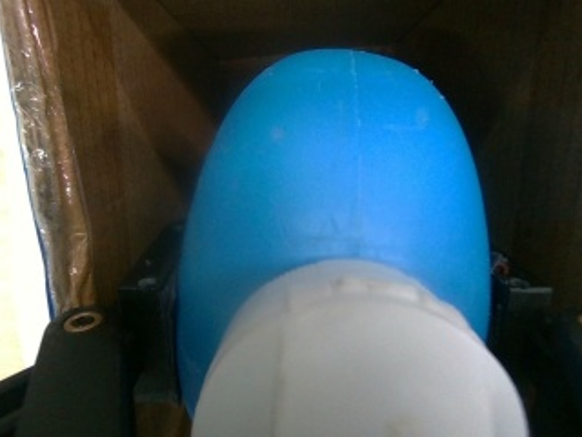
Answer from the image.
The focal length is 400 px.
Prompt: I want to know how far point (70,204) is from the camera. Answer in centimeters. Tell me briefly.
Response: The depth of point (70,204) is 7.0 centimeters.

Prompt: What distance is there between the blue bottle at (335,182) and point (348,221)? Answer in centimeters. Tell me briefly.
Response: The estimated distance from point (348,221) to the blue bottle at (335,182) is 0.7 centimeters.

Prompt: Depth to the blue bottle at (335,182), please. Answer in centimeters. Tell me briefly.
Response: The distance between the lens and the blue bottle at (335,182) is 7.1 centimeters.

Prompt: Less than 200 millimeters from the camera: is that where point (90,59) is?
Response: Yes

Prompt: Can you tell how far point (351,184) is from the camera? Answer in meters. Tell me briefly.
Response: Relative to the camera, point (351,184) sits at a depth of 0.071 meters.

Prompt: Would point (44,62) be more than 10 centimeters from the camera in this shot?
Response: No

